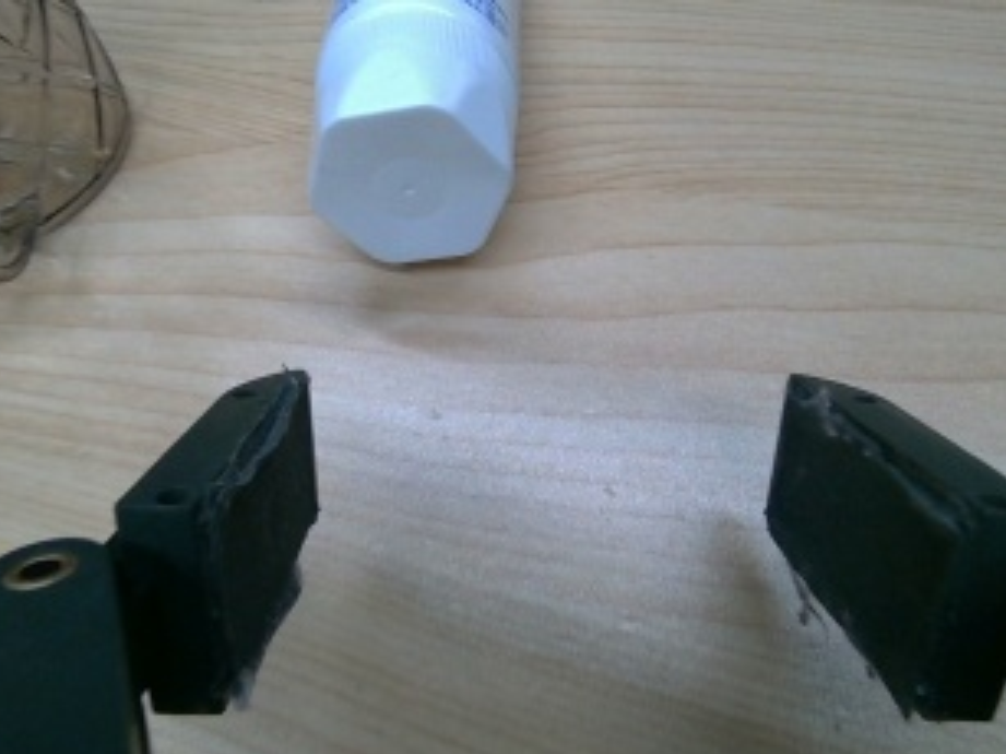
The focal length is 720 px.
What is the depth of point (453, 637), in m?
0.111
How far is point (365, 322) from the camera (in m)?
0.140
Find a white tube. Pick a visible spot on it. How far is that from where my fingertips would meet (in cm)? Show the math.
Where the fingertips would meet: pixel (540, 434), depth ≈ 11.2 cm
White tube: pixel (421, 57), depth ≈ 11.5 cm
Forward = object depth − fingertip depth = 11.5 − 11.2 = 0.3 cm
Right of the fingertips ≈ -1.9 cm
Down from the fingertips ≈ -6.1 cm
Distance = √(forward² + right² + down²) = √(0.3² + (-1.9)² + (-6.1)²) = 6.4 cm
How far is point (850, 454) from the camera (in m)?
0.079
